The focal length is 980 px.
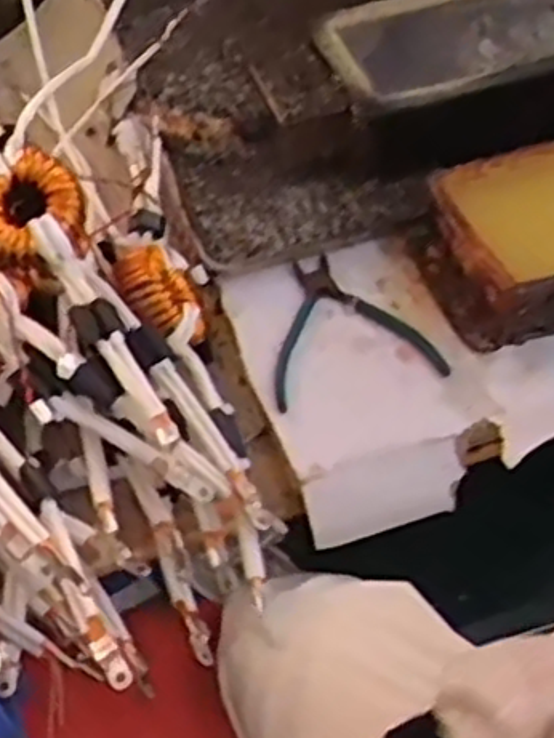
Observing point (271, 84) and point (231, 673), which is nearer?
point (231, 673)

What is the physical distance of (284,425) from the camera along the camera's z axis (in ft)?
2.293

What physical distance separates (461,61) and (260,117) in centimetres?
17.9

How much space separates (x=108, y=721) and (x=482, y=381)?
13.90 inches

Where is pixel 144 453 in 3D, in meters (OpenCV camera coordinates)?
(-0.083, 0.054, 0.612)

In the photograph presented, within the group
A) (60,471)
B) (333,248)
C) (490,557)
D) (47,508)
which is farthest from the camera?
(490,557)

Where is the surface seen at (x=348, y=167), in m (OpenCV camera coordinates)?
(0.060, -0.172, 0.838)

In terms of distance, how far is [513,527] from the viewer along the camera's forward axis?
1530 mm

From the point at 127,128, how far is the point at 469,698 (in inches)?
23.72

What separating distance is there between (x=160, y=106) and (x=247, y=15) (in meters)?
0.151

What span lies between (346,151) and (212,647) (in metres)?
0.427

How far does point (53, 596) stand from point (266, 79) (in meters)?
0.492

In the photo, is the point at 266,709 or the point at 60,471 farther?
the point at 60,471

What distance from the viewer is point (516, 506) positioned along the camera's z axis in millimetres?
1506

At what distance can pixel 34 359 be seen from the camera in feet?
2.054

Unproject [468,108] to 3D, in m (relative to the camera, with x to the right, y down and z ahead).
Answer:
(0.164, -0.224, 0.850)

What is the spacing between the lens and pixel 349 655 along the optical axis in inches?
23.14

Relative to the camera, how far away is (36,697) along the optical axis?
0.637 meters

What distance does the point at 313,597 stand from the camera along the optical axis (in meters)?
0.629

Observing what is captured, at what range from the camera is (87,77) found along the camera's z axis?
2.880 feet

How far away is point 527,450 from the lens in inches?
25.49

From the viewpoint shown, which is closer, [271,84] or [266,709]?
[266,709]

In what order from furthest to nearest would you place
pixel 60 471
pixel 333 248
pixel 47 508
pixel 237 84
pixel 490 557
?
pixel 490 557 > pixel 237 84 > pixel 333 248 > pixel 60 471 > pixel 47 508
